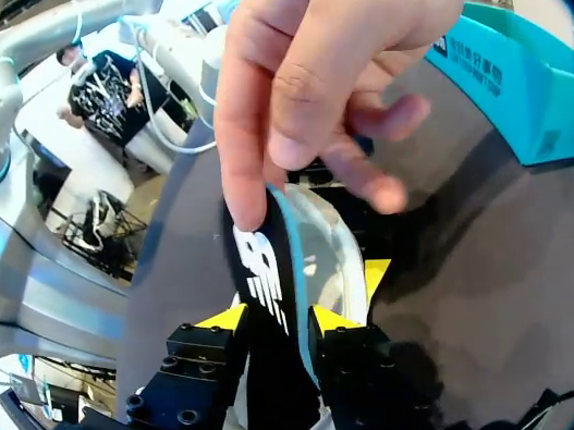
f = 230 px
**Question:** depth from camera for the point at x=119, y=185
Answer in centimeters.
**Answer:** 245.5 centimeters

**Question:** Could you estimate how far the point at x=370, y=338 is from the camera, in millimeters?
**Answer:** 79 millimeters

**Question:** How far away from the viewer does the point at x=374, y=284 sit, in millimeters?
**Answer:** 155 millimeters

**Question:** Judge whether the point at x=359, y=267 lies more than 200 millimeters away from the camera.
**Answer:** no

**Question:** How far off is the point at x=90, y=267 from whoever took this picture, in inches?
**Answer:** 20.9 inches

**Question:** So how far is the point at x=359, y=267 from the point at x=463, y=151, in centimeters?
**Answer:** 22.4 centimeters

